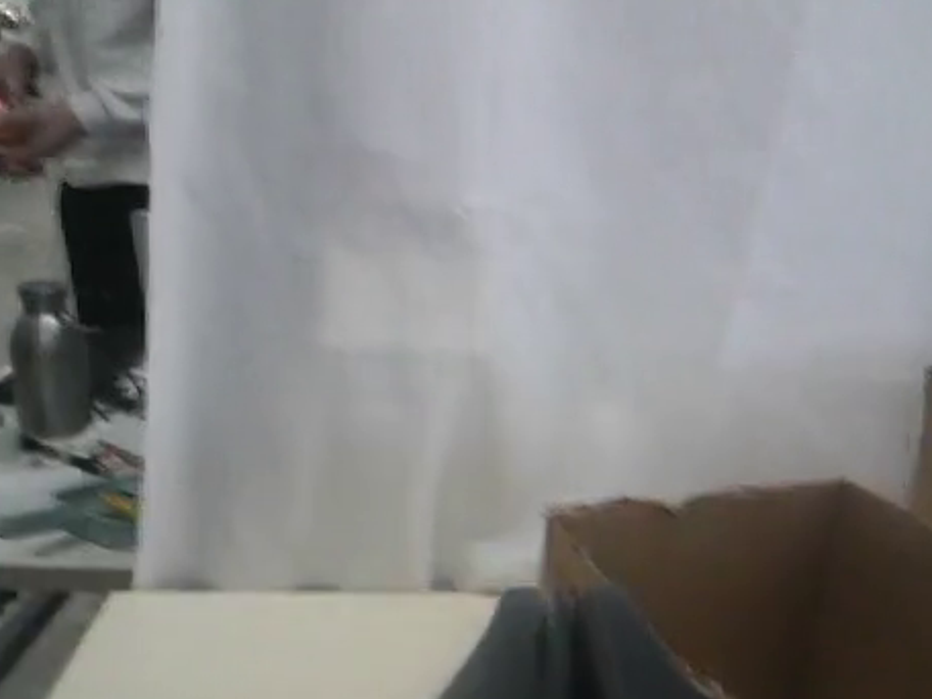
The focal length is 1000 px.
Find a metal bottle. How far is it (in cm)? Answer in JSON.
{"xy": [48, 346], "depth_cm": 105.2}
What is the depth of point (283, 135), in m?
0.665
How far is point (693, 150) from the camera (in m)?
0.693
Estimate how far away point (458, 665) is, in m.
0.734
